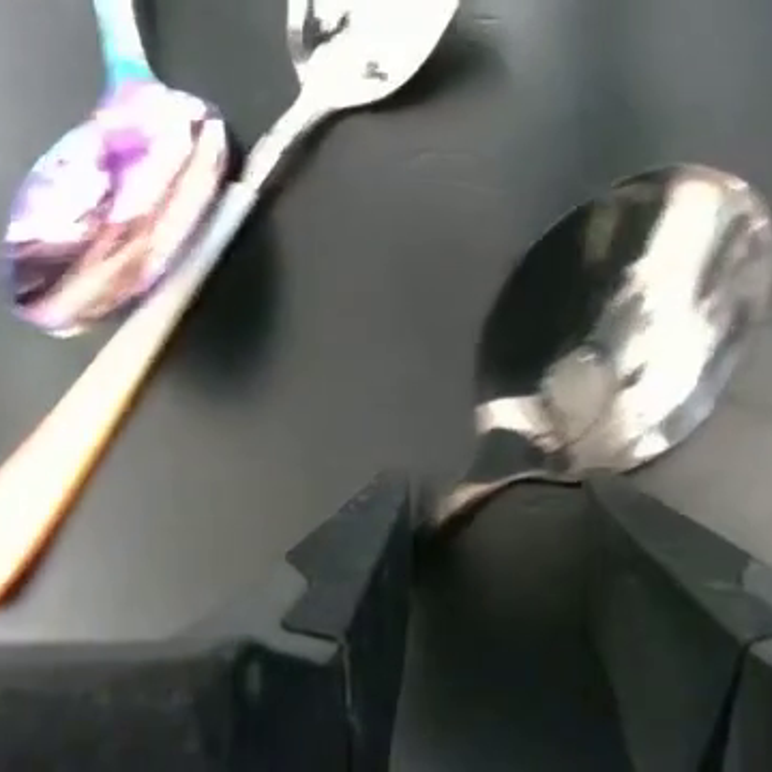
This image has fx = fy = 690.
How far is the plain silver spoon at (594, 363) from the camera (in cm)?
12.0
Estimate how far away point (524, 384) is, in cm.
12.2
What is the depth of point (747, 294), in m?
0.119
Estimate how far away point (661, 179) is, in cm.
12.6
